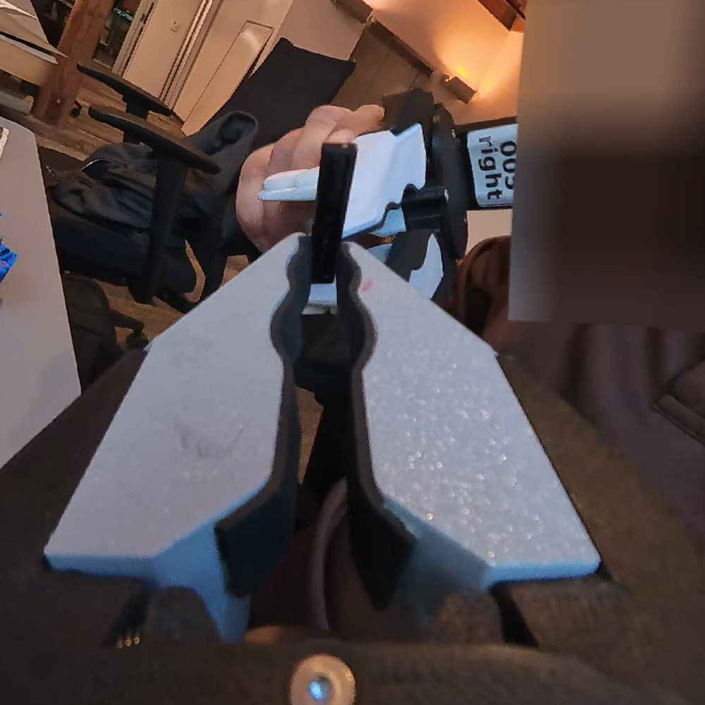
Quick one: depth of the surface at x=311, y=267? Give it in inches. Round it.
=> 5 inches
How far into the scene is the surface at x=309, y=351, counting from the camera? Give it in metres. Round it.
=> 0.41 metres
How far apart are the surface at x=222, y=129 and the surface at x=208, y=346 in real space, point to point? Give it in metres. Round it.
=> 1.21 metres
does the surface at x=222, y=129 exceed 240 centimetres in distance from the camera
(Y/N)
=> N
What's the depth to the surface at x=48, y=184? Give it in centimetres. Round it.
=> 114 centimetres
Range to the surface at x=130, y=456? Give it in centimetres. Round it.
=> 8 centimetres
